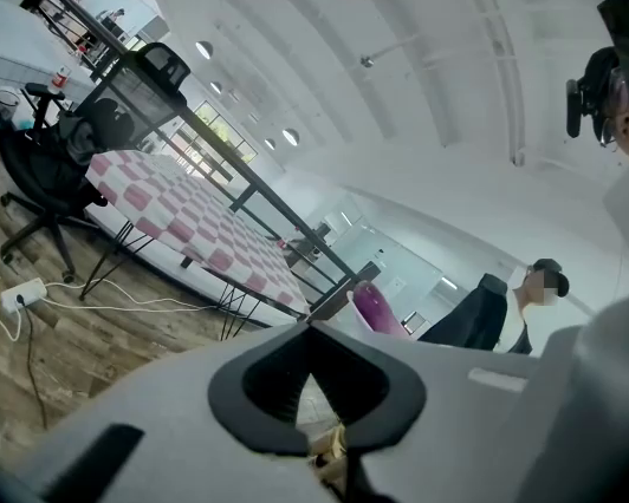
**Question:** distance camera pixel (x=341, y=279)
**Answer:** 2.21 m.

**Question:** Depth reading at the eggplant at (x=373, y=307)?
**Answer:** 0.25 m.

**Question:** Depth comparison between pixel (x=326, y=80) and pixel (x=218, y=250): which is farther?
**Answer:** Pixel (x=326, y=80).

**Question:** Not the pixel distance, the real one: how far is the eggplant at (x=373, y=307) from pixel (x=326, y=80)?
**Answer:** 4.82 m.

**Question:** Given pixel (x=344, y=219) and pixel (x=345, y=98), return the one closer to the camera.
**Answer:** Pixel (x=345, y=98).

